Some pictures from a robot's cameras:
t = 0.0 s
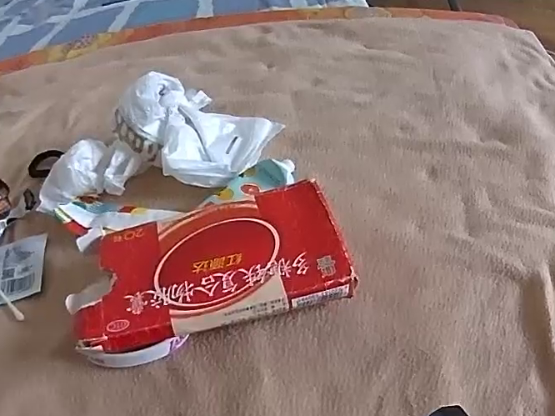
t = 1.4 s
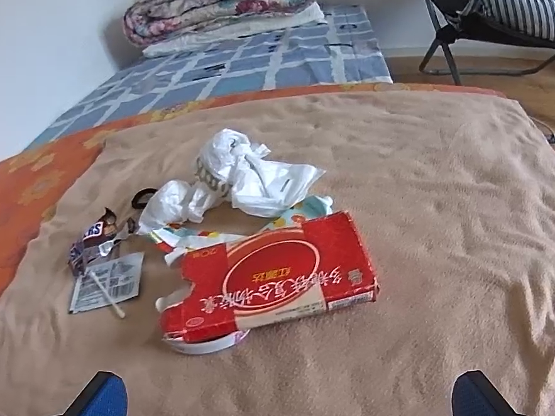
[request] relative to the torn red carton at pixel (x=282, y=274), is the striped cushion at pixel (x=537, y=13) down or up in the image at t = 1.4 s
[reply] up
